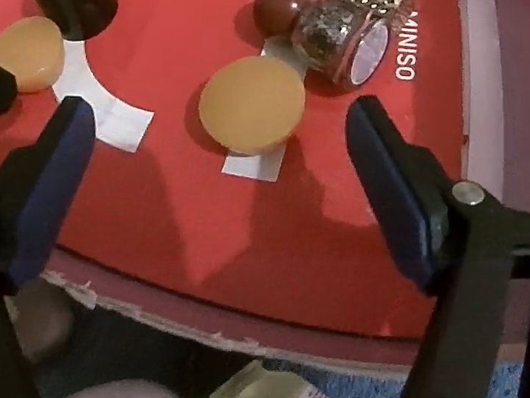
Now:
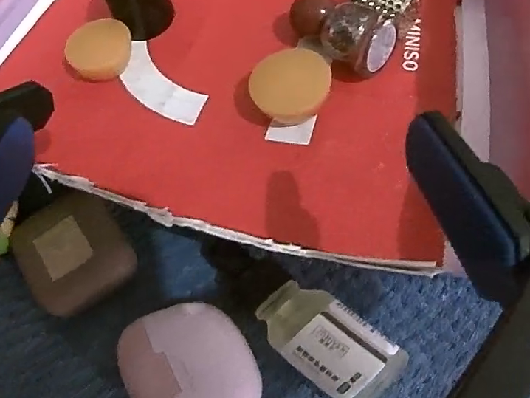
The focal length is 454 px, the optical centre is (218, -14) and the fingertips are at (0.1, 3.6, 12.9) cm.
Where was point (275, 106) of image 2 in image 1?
[234, 133]
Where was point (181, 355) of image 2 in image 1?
out of view
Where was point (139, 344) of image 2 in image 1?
out of view
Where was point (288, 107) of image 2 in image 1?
[249, 137]
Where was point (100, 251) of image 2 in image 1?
[27, 312]
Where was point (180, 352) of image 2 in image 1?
out of view
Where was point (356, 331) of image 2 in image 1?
out of view
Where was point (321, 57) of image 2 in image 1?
[292, 68]
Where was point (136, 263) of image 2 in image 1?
[72, 328]
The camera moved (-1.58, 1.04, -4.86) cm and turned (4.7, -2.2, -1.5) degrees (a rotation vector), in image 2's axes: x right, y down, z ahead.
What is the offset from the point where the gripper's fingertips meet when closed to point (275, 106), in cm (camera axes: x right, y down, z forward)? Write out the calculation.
Match in image 1: (234, 133)
Lens distortion: small
Without the rotation = (234, 133) rotated by (-4.7, 2.2, 1.5) degrees = (248, 176)
Parallax in y = 176 - 106 = 70 px
Pixels from centre = 176 - (-14) = 190 px
Depth = (focal length * move down - pixels from centre * move ahead) / parallax = (454 * 1.04 - 190 * (-4.86)) / 70 = (472.16 - (-923.4)) / 70 = 1395.56 / 70 = 19.9 cm
Right of the camera: about 2.6 cm
Down from the camera: about 5.5 cm
From the fingertips = (right, down, depth) - fingertips = (2.6, 5.5, 19.9) - (0.1, 3.6, 12.9) = (2.5, 1.9, 7.0) cm
Between the fingers? no
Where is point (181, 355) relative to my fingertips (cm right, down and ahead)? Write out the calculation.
Match in image 1: out of view, so can't triangulate
Estimated depth: about 11.3 cm
Right of the camera: about -1.2 cm
Down from the camera: about 12.2 cm
From the fingertips = (right, down, depth) - fingertips = (-1.2, 12.2, 11.3) - (0.1, 3.6, 12.9) = (-1.3, 8.6, -1.6) cm
Between the fingers? no
